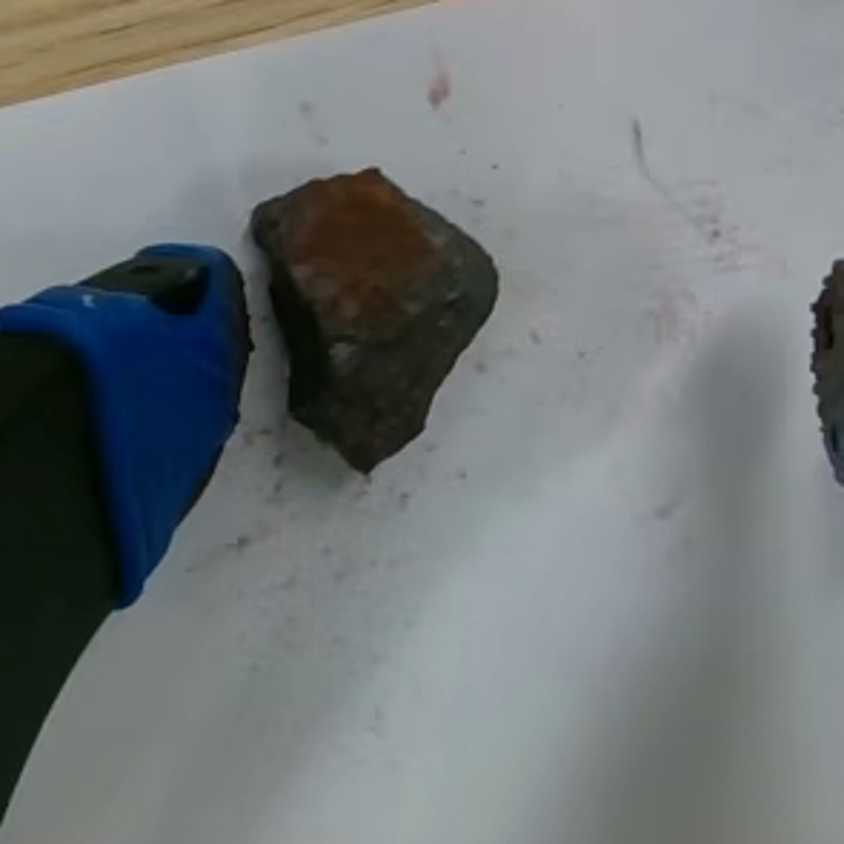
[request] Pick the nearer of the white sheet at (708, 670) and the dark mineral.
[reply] the dark mineral
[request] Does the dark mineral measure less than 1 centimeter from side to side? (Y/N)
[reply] N
